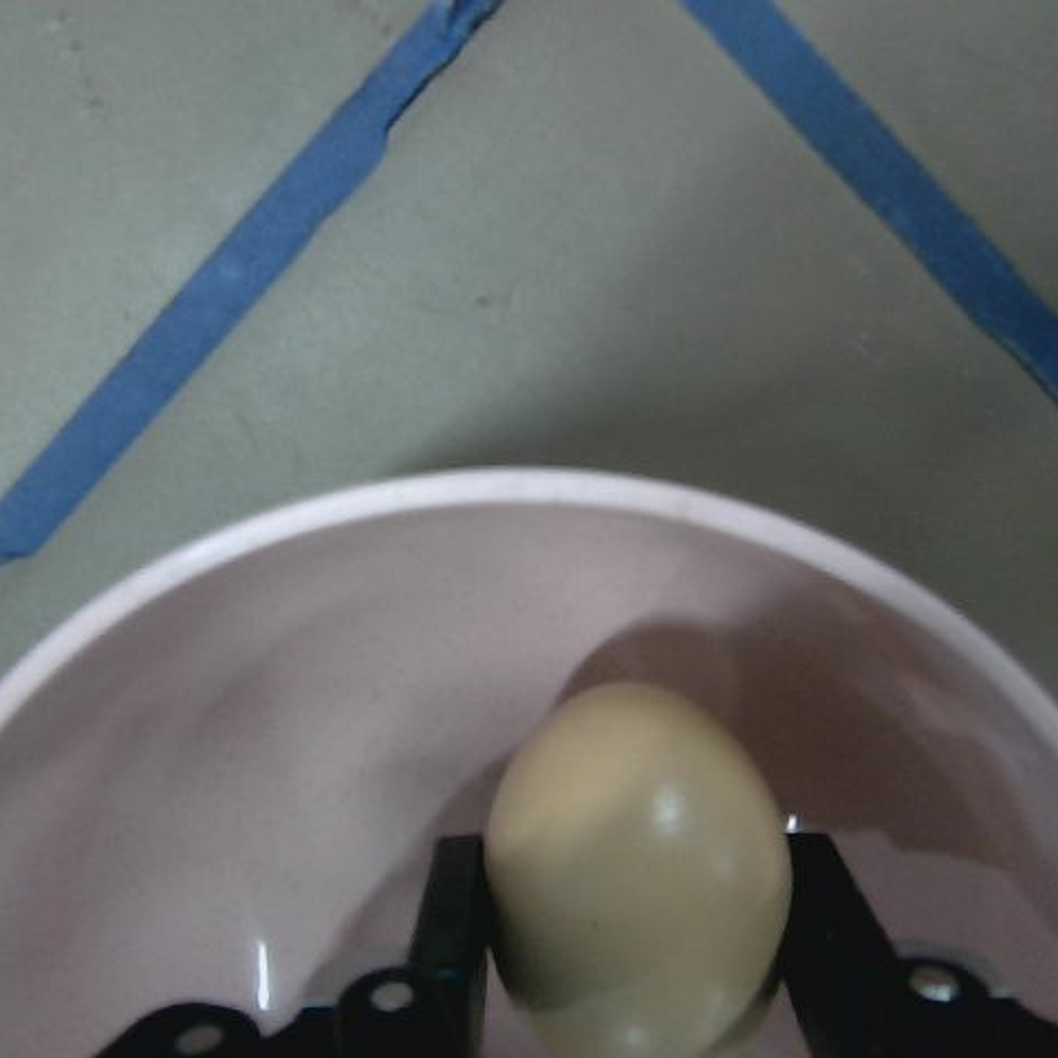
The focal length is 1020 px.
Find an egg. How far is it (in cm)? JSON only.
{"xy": [635, 827], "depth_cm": 13.8}
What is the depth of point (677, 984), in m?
0.134
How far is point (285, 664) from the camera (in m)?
0.157
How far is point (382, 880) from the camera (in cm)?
17.7
